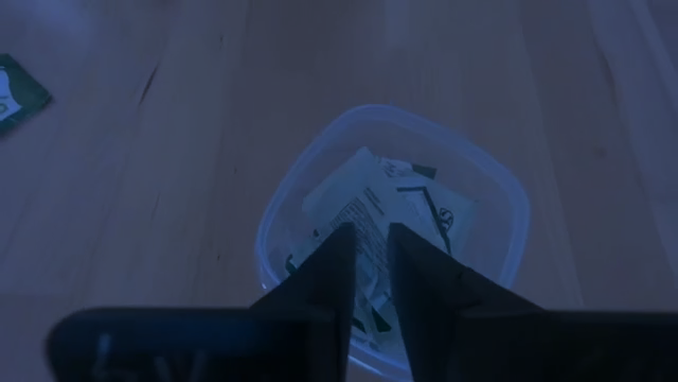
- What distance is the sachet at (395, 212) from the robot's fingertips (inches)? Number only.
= 1.1
